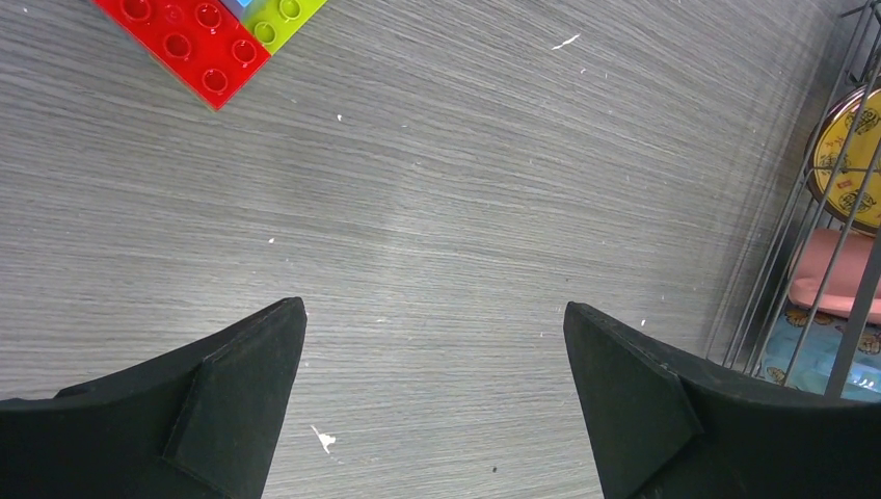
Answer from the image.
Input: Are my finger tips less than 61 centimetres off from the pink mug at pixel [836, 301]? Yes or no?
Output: Yes
